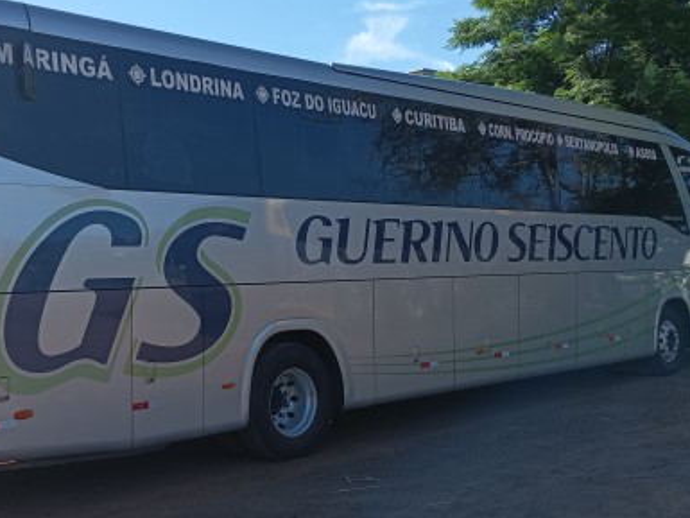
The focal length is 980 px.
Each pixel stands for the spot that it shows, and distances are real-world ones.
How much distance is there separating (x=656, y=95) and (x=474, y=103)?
6958mm

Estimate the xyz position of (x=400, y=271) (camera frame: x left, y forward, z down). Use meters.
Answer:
(-0.56, 10.02, 0.12)

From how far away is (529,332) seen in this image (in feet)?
38.6

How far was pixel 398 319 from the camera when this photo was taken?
32.7ft

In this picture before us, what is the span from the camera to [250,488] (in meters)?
7.99

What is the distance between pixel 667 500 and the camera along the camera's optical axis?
7501mm

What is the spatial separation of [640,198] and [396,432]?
5.63 meters

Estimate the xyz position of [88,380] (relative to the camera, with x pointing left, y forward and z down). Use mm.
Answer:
(1899, 7157, 904)

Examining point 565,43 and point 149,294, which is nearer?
point 149,294

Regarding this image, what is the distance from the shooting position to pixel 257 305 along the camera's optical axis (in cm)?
853

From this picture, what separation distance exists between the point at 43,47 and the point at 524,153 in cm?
647

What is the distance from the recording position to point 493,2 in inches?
735

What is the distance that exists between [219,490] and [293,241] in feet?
7.57

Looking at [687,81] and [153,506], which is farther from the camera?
[687,81]

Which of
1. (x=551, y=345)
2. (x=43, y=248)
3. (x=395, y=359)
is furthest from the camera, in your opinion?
(x=551, y=345)

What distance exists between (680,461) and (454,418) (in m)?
3.02

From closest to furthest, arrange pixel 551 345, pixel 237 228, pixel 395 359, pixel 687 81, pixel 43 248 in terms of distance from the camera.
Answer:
pixel 43 248, pixel 237 228, pixel 395 359, pixel 551 345, pixel 687 81

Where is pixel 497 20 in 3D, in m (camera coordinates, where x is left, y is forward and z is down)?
(-2.84, 18.38, -4.46)

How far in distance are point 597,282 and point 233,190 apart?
6289 mm

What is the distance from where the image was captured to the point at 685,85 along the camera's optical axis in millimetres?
16786

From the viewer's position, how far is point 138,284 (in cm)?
753

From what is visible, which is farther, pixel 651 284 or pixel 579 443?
pixel 651 284

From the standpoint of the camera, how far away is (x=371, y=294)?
9.69 metres
